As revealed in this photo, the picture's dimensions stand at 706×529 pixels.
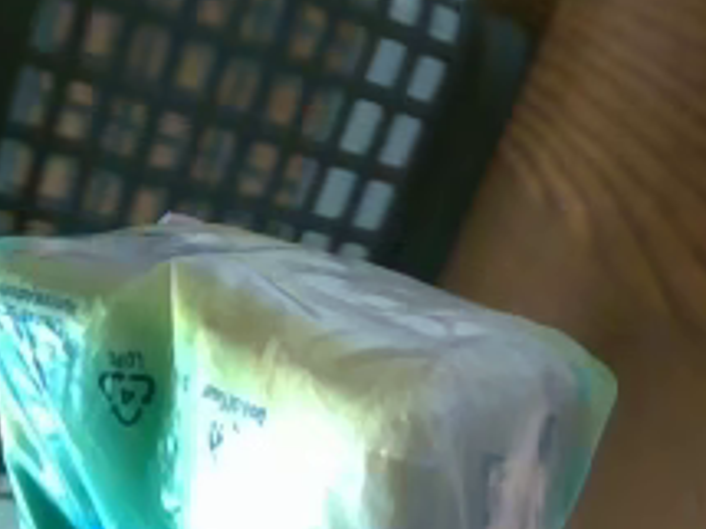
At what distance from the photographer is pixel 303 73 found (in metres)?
0.532

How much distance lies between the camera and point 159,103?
0.518 m

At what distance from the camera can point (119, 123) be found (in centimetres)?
51.6

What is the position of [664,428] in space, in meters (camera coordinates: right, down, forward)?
(0.103, 0.055, 0.356)

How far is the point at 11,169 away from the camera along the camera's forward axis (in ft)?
1.674

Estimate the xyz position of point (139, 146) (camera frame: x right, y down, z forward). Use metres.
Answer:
(-0.104, -0.056, 0.522)

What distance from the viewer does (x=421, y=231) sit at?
57.6 cm

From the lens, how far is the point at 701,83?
1.327ft

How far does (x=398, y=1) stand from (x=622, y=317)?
0.214 meters

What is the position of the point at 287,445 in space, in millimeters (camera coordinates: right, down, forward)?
(-4, 11, 65)

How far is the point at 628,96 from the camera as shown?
45.2cm

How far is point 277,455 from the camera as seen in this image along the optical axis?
0.066 m

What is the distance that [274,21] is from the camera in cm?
52.1
